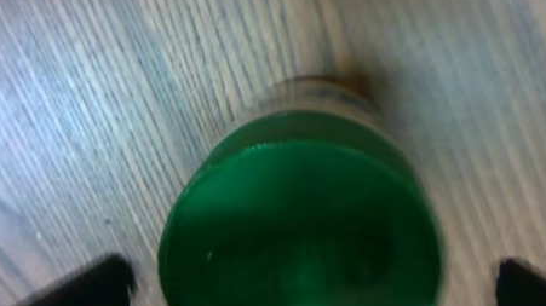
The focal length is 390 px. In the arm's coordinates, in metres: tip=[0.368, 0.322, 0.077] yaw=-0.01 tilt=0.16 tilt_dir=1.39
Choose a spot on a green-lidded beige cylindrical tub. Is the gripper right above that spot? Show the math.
Green-lidded beige cylindrical tub: pixel (299, 257)
Going straight down, the gripper lands at: (321, 276)
Error right in the image ≈ -0.005 m
Error up in the image ≈ 0.008 m
Image right, in the arm's axes = (cos(yaw), sin(yaw)) = (cos(-0.01), sin(-0.01)) = (1.000, -0.010)
Image up, in the arm's axes = (-sin(yaw), cos(yaw)) = (0.010, 1.000)
Move = error right × image right + error up × image up = -0.005 × (1.000, -0.010) + 0.008 × (0.010, 1.000) = (-0.005, 0.008) m
Target = tip + move = (0.368, 0.322) + (-0.005, 0.008) = (0.363, 0.330) m
Length of the move = √((-0.005)² + 0.008²) = 0.009 m
Lined up (within 0.02 m)? 0.009 < 0.02, so yes
